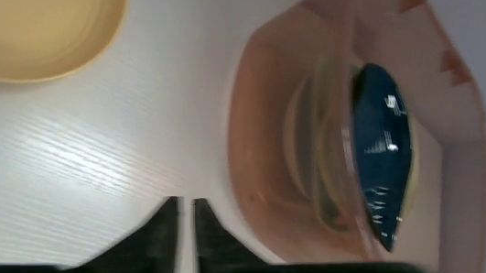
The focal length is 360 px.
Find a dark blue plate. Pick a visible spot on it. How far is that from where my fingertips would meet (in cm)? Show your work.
Where the fingertips would meet: pixel (184, 203), depth ≈ 14.9 cm
Dark blue plate: pixel (383, 150), depth ≈ 40.9 cm
Ahead = object depth - fingertip depth = 40.9 - 14.9 = 26.0 cm
Right of the fingertips ≈ 21.9 cm
Down from the fingertips ≈ -3.2 cm
Straight-line distance = √(ahead² + right² + down²) = √(26.0² + 21.9² + (-3.2)²) = 34.1 cm
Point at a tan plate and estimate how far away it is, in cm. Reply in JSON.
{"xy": [5, 10], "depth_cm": 25.7}
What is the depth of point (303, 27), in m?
0.431
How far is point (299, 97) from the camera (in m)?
0.434
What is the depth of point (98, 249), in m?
0.292
